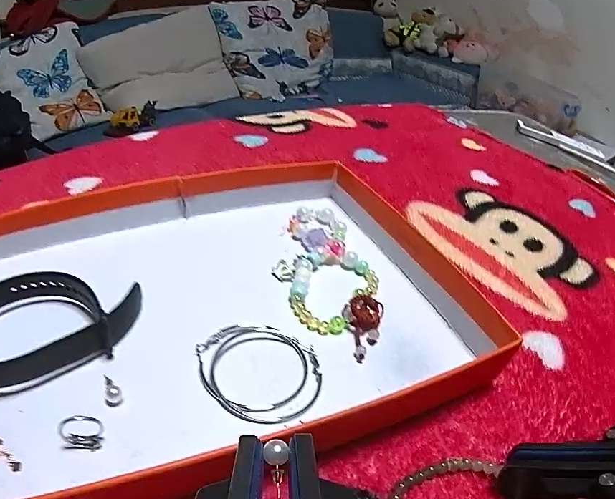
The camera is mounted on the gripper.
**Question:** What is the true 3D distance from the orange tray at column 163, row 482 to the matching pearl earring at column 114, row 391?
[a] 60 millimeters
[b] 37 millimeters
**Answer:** a

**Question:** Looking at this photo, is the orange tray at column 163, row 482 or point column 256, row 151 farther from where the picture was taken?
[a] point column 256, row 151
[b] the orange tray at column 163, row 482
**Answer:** a

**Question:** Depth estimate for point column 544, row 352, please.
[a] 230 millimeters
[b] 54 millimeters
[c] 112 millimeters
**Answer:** a

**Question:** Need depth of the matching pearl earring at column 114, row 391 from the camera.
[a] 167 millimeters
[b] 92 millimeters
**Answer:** a

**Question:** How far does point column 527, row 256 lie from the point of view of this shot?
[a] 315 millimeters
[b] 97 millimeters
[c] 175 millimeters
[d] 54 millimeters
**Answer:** a

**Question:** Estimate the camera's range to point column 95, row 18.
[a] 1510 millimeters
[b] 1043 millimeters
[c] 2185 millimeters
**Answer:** a

